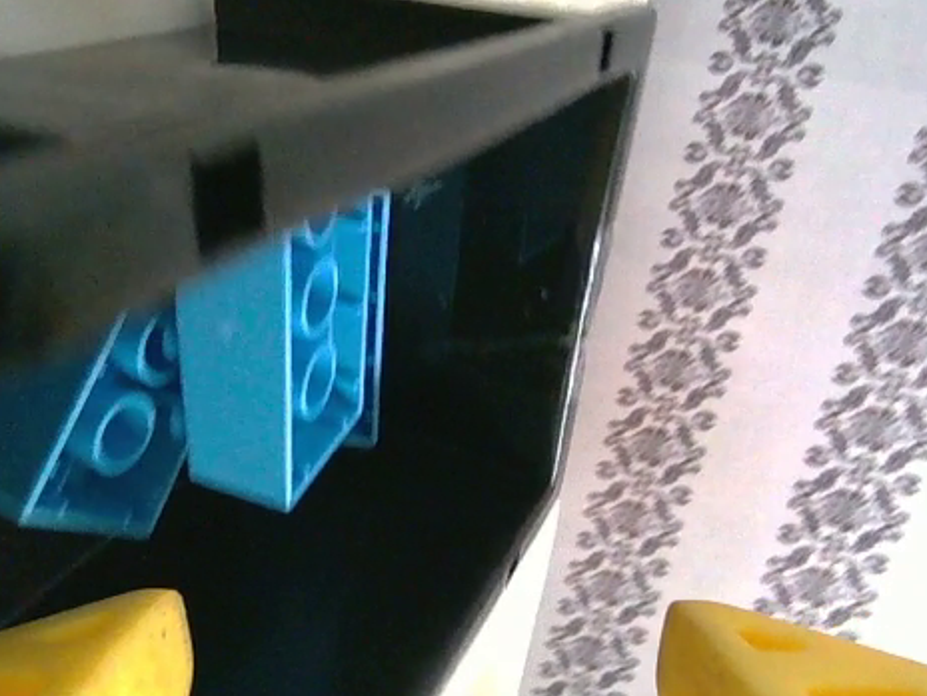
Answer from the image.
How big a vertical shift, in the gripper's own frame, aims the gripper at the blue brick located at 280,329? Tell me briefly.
Go 1 in up.
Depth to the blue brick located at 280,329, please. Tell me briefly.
Depth: 5 in.
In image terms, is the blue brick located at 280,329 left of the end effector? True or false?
True.
